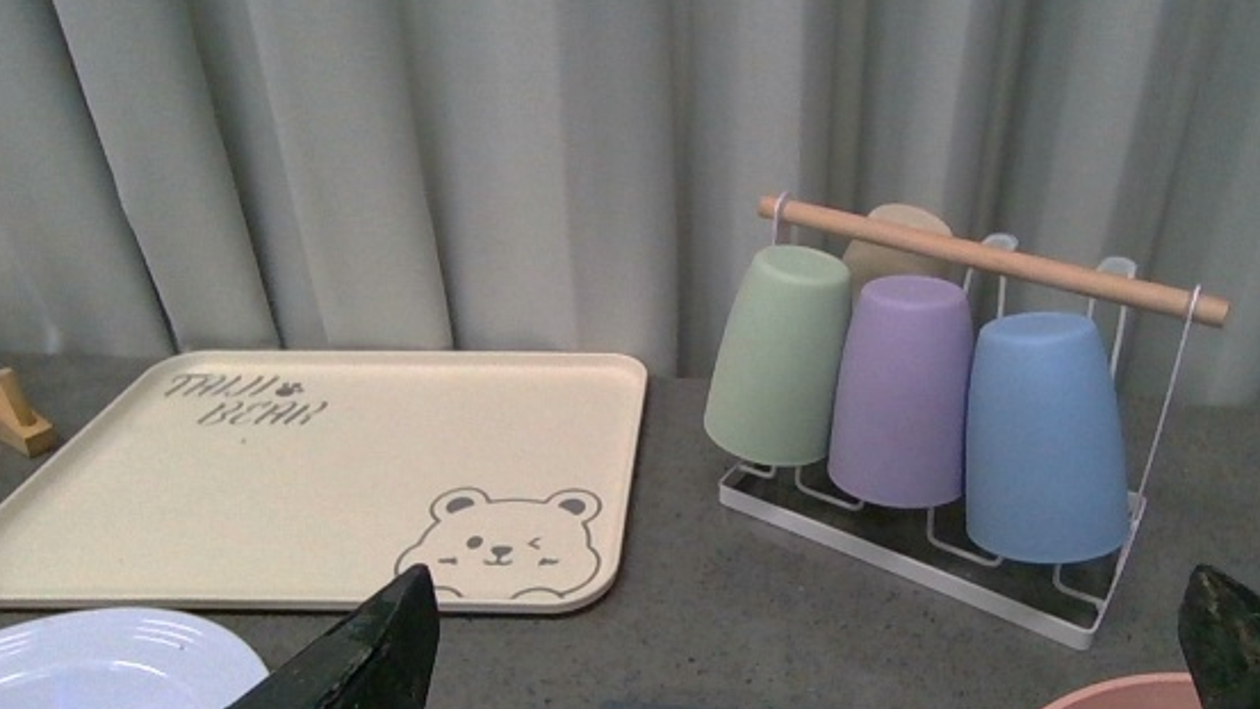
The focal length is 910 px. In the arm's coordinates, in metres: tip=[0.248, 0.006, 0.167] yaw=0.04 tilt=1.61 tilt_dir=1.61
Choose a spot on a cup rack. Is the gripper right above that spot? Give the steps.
Cup rack: at (921, 568)
Going straight down, the gripper lands: below the image
Offset right in the image ≈ 0.099 m
Offset up in the image ≈ 0.318 m
Image right, in the arm's axes = (cos(yaw), sin(yaw)) = (cos(0.04), sin(0.04)) = (0.999, 0.040)
Image up, in the arm's axes = (-sin(yaw), cos(yaw)) = (-0.040, 0.999)
Move = offset right · image right + offset up · image up = 0.099 · (0.999, 0.040) + 0.318 · (-0.040, 0.999) = (0.086, 0.322) m
Target = tip + move = (0.248, 0.006) + (0.086, 0.322) = (0.334, 0.328) m
Distance to move = √(0.086² + 0.322²) = 0.333 m
Lined up (within 0.02 m)? 0.333 ≥ 0.02, so no
